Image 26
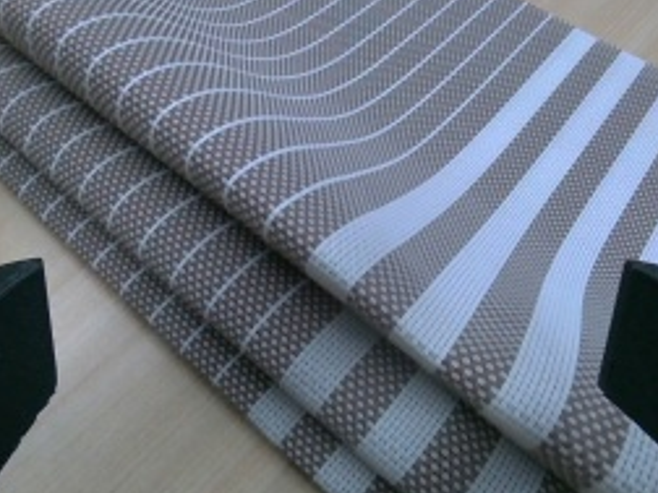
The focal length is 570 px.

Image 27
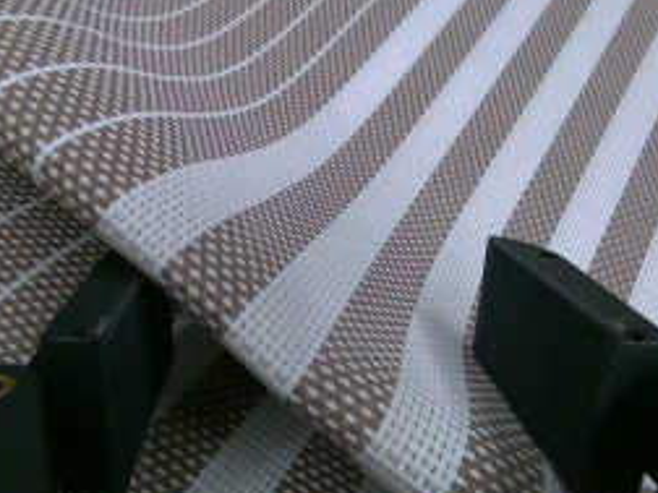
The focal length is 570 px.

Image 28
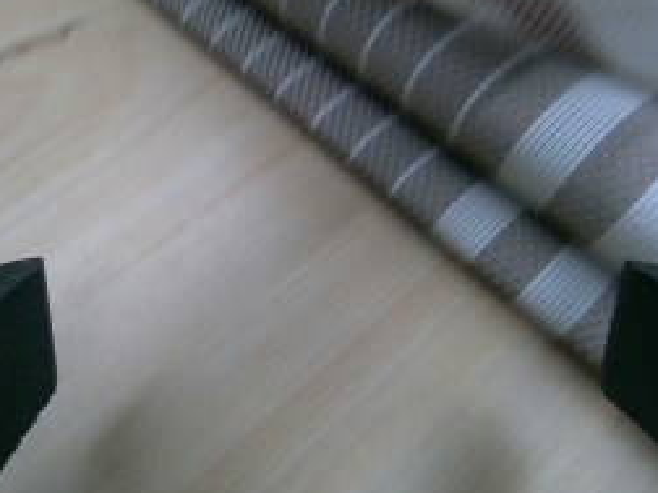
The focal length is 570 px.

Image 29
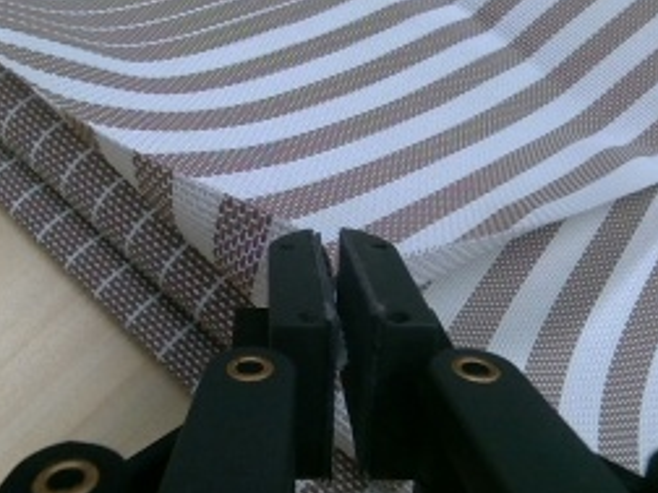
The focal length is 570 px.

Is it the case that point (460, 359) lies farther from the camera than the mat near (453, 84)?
No.
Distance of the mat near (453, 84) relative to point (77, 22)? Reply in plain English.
The distance from point (77, 22) to the mat near (453, 84) is 15.4 cm.
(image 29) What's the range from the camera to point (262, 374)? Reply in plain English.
The picture puts point (262, 374) at a depth of 7.0 cm.
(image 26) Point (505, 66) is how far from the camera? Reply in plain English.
Point (505, 66) sits 25.1 cm from the camera.
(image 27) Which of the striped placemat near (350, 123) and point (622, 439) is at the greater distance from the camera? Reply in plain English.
Of the striped placemat near (350, 123) and point (622, 439), the one sitting further away is the striped placemat near (350, 123).
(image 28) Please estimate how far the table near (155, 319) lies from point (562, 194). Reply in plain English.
Going straight from the table near (155, 319) to point (562, 194) covers 8.6 cm.
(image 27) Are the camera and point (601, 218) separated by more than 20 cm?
No.
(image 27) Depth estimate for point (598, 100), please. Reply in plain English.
Relative to the camera, point (598, 100) sits at a depth of 17.6 cm.
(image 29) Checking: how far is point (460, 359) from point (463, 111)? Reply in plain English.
Measured point to point, point (460, 359) and point (463, 111) are 17.9 cm apart.
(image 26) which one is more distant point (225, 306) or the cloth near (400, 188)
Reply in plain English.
Comparing the cloth near (400, 188) and point (225, 306), the more distant object is the cloth near (400, 188).
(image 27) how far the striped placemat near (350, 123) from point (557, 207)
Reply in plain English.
The straight-line distance between the striped placemat near (350, 123) and point (557, 207) is 5.5 cm.
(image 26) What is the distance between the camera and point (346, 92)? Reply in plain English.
Point (346, 92) sits 22.7 cm from the camera.
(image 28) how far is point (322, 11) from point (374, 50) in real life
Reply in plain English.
The distance of point (374, 50) from point (322, 11) is about 1.6 cm.
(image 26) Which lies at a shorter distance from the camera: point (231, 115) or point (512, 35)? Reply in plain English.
Of point (231, 115) and point (512, 35), the one in front from the camera's view is point (231, 115).
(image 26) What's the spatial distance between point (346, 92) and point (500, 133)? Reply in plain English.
The actual distance between point (346, 92) and point (500, 133) is close to 6.2 cm.
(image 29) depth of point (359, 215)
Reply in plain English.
The depth of point (359, 215) is 18.9 cm.
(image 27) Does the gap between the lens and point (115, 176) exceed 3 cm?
Yes.
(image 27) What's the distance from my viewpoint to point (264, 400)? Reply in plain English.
The range from the camera to point (264, 400) is 9.6 cm.
